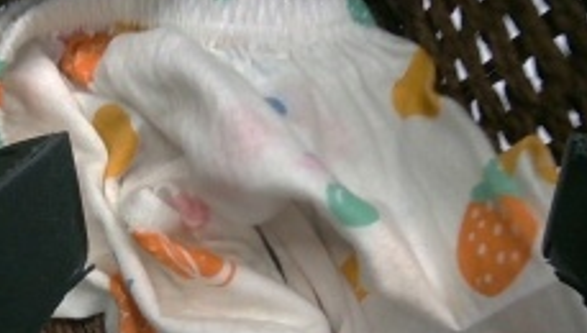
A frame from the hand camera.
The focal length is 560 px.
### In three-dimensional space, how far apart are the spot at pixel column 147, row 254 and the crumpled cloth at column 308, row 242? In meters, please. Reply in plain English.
The actual distance between the spot at pixel column 147, row 254 and the crumpled cloth at column 308, row 242 is close to 0.051 m.

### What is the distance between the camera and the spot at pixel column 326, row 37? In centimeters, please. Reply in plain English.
The spot at pixel column 326, row 37 has a depth from the camera of 19.5 cm.

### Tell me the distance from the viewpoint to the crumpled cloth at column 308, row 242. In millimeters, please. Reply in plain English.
Looking through the camera, the crumpled cloth at column 308, row 242 is about 173 mm away.

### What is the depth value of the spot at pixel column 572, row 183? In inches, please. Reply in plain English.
The spot at pixel column 572, row 183 lies at roughly 3.5 in from the camera.

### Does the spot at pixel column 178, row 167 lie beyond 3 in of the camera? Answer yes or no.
yes

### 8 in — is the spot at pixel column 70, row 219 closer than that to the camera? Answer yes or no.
yes

